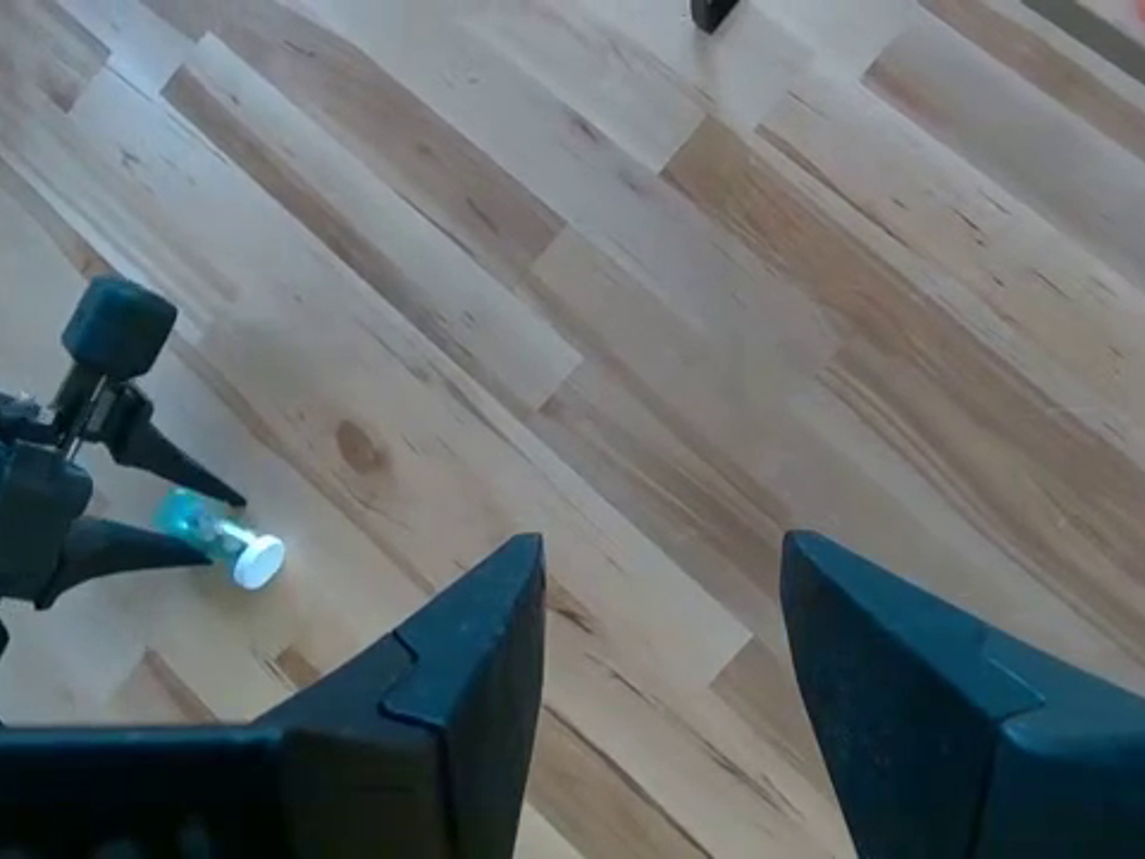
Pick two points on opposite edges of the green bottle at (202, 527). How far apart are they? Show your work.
Real span ~ 6.2 cm
Opposite edges: (161, 501), (274, 572)
Span in pixels = sqrt((274 - 161)**2 + (572 - 501)**2) = 133 px
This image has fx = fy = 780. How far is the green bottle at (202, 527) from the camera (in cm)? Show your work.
Distance from the camera = focal length * real span / span in pixels = 780 * 6.2 / 133 = 36.4 cm
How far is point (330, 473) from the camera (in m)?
0.388
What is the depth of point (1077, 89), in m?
0.344
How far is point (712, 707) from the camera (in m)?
0.357
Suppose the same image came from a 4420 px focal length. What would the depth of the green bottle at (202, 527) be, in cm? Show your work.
Distance from the camera = focal length * real span / span in pixels = 4420 * 6.2 / 133 = 206.0 cm
